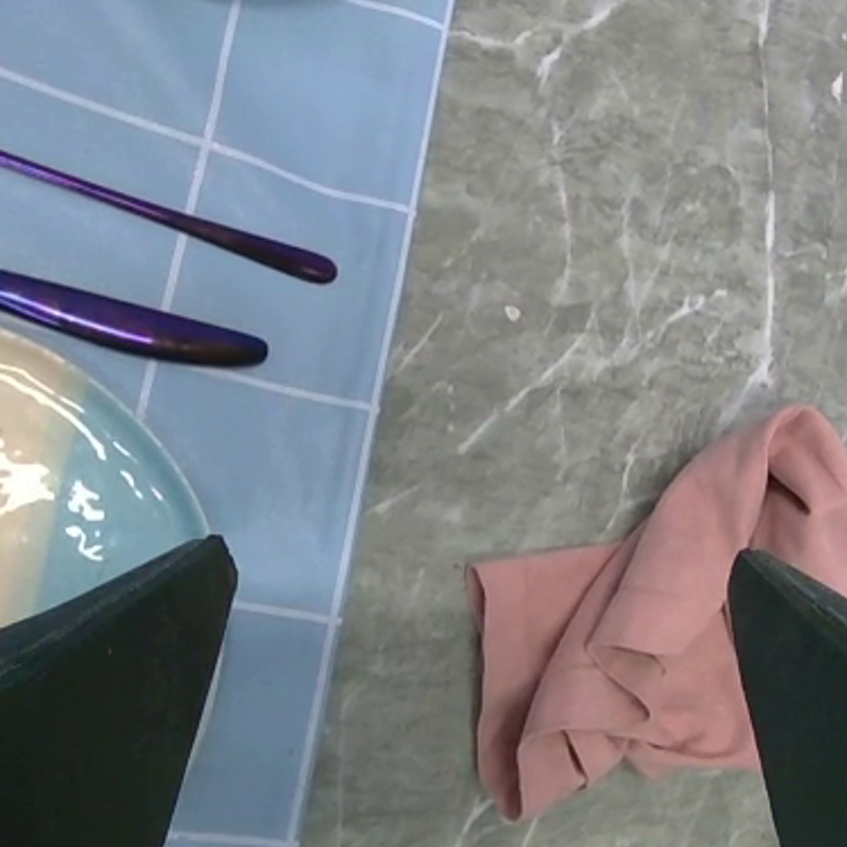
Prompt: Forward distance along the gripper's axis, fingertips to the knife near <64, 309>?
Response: 149 millimeters

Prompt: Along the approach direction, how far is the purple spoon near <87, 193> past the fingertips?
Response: 186 millimeters

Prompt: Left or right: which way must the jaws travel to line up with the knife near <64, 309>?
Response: left

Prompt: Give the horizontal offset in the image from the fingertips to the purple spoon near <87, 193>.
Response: 146 millimeters to the left

